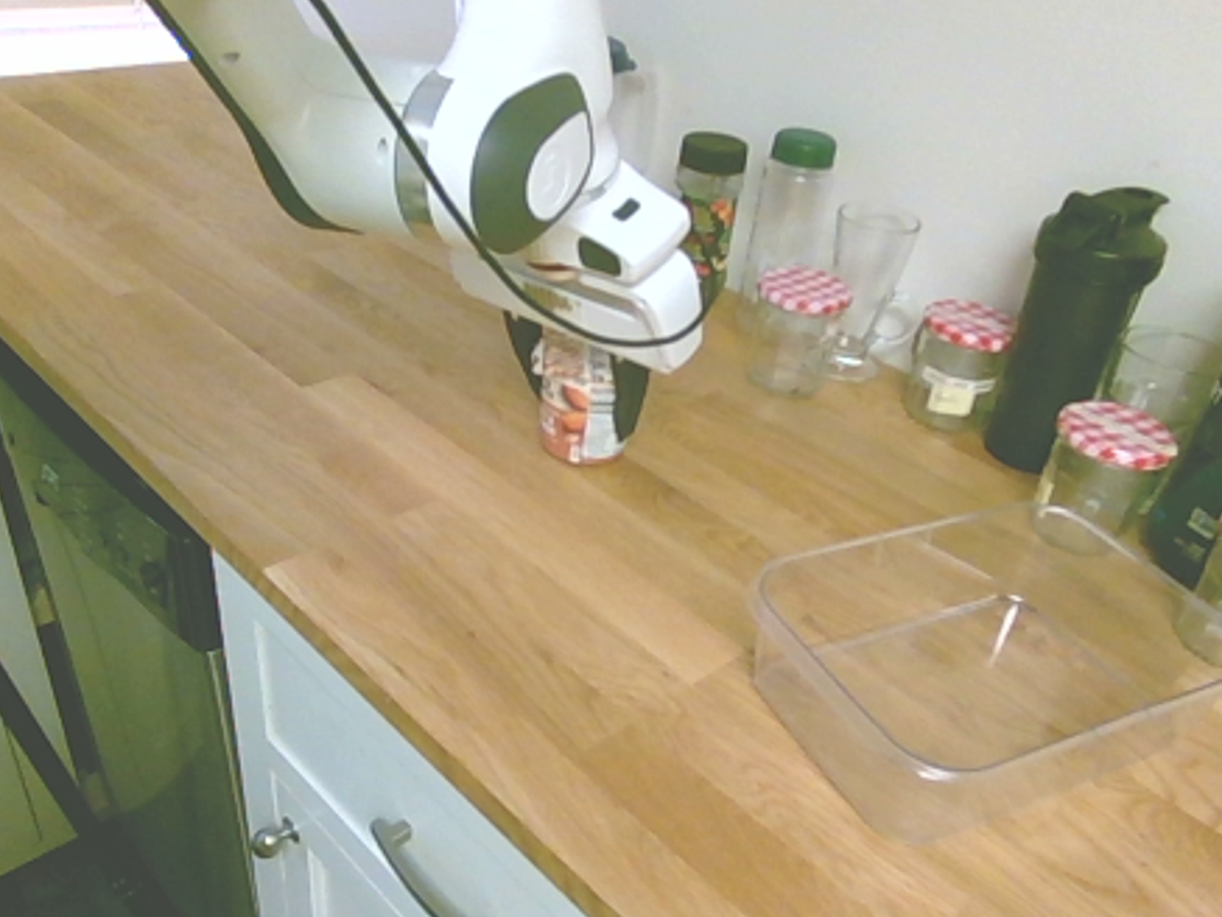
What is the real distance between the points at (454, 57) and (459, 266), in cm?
23.7
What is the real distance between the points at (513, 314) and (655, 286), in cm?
16.0
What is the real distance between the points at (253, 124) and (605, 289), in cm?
24.1
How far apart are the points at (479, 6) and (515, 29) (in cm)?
2.3
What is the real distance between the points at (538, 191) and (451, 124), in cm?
5.6
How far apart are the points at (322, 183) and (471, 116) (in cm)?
9.8
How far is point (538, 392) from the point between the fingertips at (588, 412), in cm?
4.3
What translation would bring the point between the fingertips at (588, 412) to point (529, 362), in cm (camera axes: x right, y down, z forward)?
-4.5, -3.6, -1.7
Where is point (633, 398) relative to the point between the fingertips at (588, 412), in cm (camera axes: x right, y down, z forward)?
3.2, -0.1, -6.7
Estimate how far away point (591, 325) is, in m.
0.75
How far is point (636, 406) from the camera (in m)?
0.81
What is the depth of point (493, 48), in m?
0.57
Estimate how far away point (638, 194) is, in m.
0.69
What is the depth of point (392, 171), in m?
0.57
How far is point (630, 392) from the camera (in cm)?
78.7
